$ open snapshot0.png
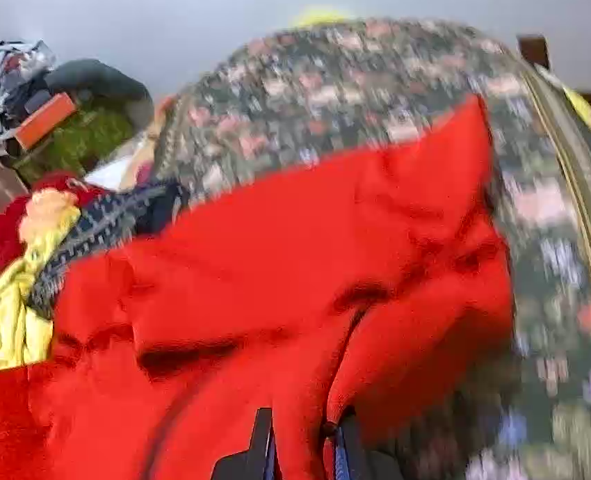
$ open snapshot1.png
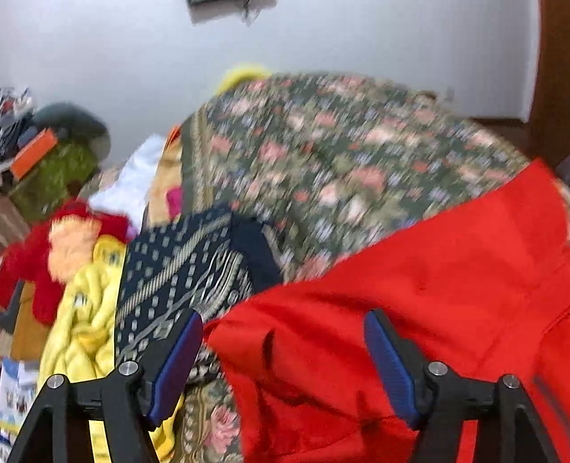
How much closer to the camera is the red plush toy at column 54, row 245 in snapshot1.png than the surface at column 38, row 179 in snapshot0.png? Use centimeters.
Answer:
135.4
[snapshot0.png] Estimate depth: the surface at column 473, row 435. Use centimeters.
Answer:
17.6
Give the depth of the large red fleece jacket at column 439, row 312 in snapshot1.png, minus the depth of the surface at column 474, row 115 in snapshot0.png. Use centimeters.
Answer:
-13.6
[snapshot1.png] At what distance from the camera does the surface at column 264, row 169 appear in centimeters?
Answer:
48.0
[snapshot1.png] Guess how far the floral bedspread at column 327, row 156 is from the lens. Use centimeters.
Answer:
42.7
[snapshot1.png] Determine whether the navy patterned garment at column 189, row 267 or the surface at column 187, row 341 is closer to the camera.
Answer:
surface at column 187, row 341
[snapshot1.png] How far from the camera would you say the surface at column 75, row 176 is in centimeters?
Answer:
115.6
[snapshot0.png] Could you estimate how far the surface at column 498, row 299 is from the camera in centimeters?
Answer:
25.4
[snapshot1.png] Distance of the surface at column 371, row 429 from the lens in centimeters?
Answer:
18.1
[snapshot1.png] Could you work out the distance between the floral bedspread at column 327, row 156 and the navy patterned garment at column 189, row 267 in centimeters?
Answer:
27.1
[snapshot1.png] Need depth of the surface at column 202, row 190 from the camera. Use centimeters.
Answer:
52.6
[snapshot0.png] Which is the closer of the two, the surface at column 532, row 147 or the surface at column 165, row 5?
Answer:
surface at column 532, row 147
